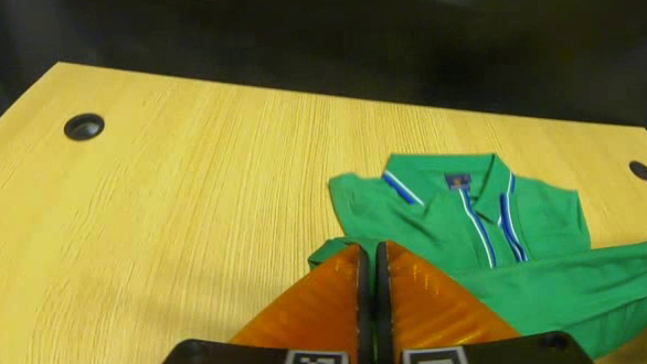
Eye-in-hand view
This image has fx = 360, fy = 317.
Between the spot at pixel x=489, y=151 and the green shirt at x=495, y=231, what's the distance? approx 5.5 inches
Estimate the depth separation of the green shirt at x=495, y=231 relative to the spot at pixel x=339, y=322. Around 8.5 inches deeper.
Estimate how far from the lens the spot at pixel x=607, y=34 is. Roughly 13.0 inches.
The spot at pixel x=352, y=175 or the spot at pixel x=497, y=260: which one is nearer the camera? The spot at pixel x=497, y=260 is closer to the camera.
